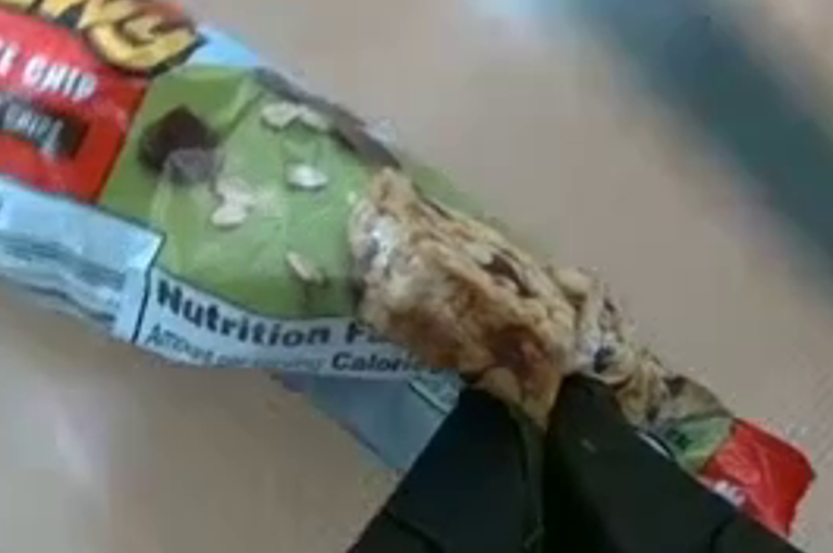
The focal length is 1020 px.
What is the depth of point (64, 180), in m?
0.101
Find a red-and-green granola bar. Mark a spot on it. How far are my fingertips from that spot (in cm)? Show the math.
Where the fingertips would meet: pixel (511, 417), depth: about 11.0 cm
Red-and-green granola bar: pixel (80, 168), depth: about 10.1 cm
Forward = object depth - fingertip depth = 10.1 - 11.0 = -0.9 cm
Right of the fingertips: about -4.4 cm
Down from the fingertips: about -2.6 cm
Total distance = sqrt(forward^2 + right^2 + down^2) = sqrt((-0.9)^2 + (-4.4)^2 + (-2.6)^2) = 5.2 cm
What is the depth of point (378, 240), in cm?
10.2
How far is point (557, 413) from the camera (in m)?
0.098
